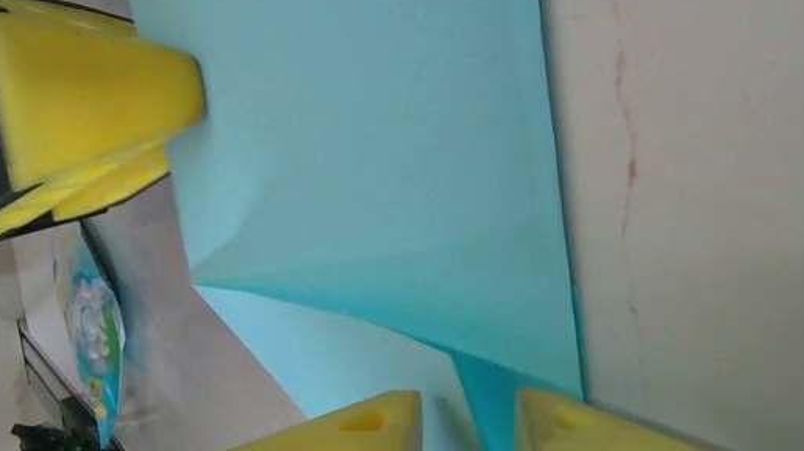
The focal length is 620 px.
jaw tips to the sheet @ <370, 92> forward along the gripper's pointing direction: 0.047 metres
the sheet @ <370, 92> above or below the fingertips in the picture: above
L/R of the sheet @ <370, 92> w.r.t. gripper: left
